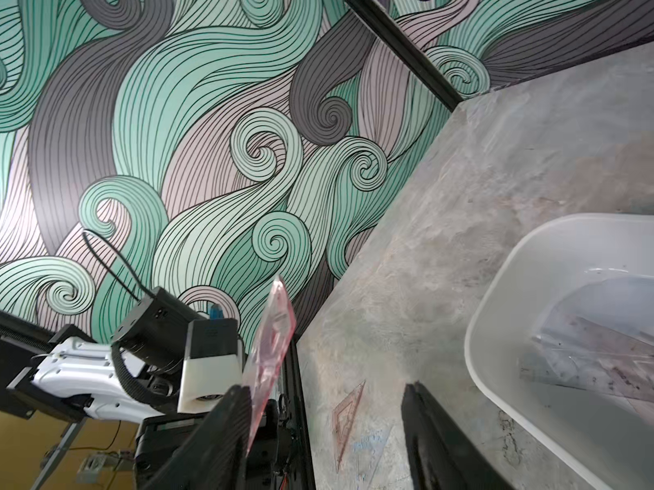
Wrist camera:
[request] What's the z-distance of the bluish set square @ [368, 449] from the camera? Reply in plain English.
[reply] 38.0 cm.
[request] Relative to the camera, is the box @ [516, 263] nearer than the reddish set square @ [348, 415]? Answer yes or no.
[reply] yes
[request] So is point [241, 210] further from the camera than 30 cm, would you say? Answer yes or no.
[reply] yes
[request] What's the camera depth reading for point [296, 252]? Reply in plain English.
[reply] Somewhere near 75.1 cm.
